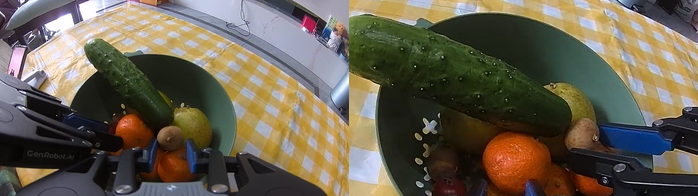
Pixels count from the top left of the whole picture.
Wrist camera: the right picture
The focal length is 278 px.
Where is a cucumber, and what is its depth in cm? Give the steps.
Location: (446, 75)
Opposite edges: (439, 104), (460, 43)
Span in the image = sqrt((460 - 439)^2 + (104 - 43)^2) = 65 px
Actual span: about 3.6 cm
Depth = focal length * actual span / span in the image = 278 * 3.6 / 65 = 15.4 cm
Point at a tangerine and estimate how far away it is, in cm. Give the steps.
Location: (515, 163)
Opposite edges: (483, 154), (550, 174)
Span in the image = sqrt((550 - 483)^2 + (174 - 154)^2) = 70 px
Actual span: about 4.6 cm
Depth = focal length * actual span / span in the image = 278 * 4.6 / 70 = 18.3 cm
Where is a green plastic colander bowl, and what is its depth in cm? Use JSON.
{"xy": [580, 65], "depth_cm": 24.2}
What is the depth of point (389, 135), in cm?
15.7
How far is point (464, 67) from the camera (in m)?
0.144
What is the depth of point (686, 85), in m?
0.425
